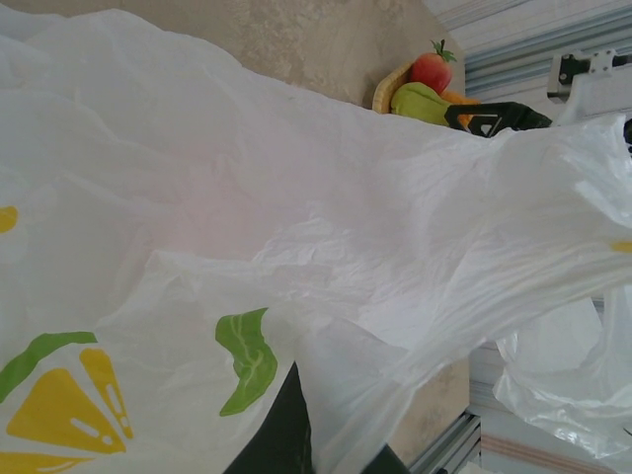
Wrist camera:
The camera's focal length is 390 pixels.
Q: the depth at the spot at column 34, row 275?
A: 0.188 meters
Q: From the camera's point of view, how much farther is the spot at column 227, row 276 than the spot at column 74, row 273?
A: 0.042 meters
Q: What's the camera's distance to the spot at column 24, row 176?
A: 0.190 meters
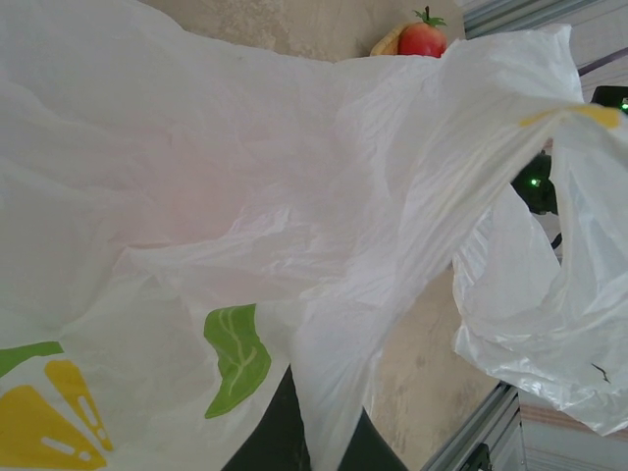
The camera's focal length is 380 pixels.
Q: the depth at the spot at column 75, row 273?
A: 0.206 meters
Q: From the camera's point of view, how much farther is the spot at column 266, row 89 than the spot at column 191, row 196?
A: 0.049 meters
Q: What's the camera's distance to the spot at column 239, row 316?
A: 0.237 meters
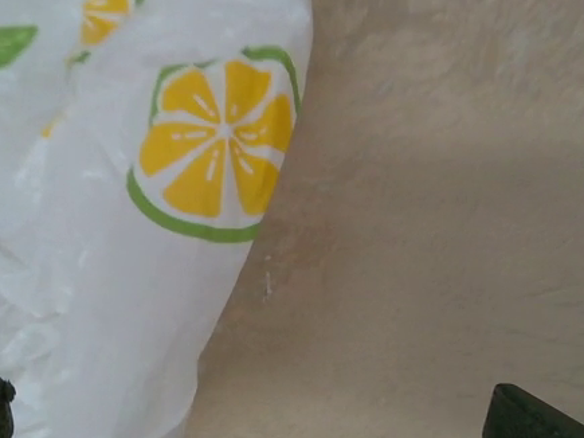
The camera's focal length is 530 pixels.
Q: the depth at the spot at column 381, row 221?
A: 0.210 meters
Q: From the camera's point of view, how much farther is the spot at column 250, row 367 than the spot at column 160, row 269?
A: 0.050 meters
Q: What's the camera's distance to the spot at column 376, row 347?
A: 0.192 meters
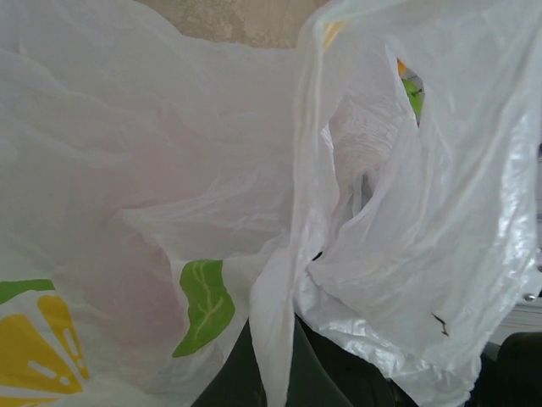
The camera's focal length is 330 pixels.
Q: the depth at the spot at column 182, row 240?
A: 0.221 meters
Q: From the camera's point of view, how much farther is the spot at column 162, row 102 than the spot at column 58, row 218?
A: 0.059 meters
Q: What's the camera's distance to the spot at column 102, row 215?
A: 0.204 meters
